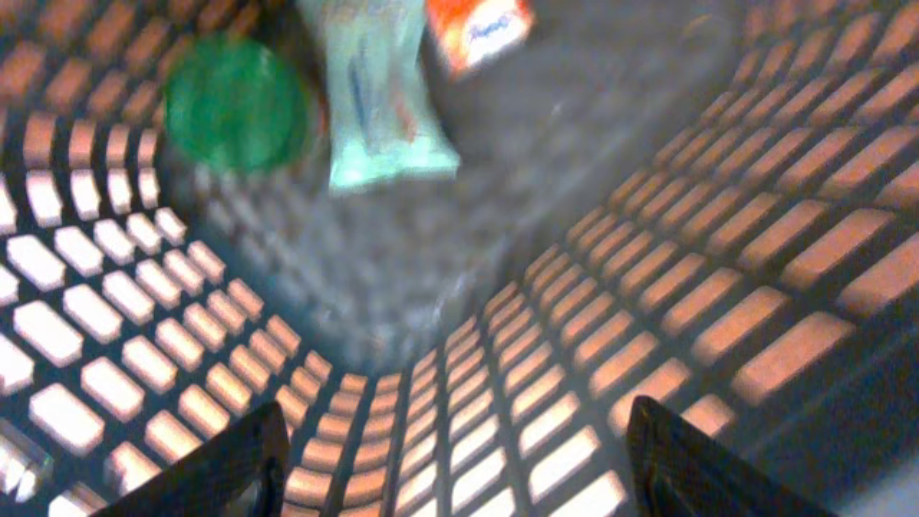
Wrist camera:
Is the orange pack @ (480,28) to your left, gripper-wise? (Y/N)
N
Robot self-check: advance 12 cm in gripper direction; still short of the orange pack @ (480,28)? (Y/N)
Y
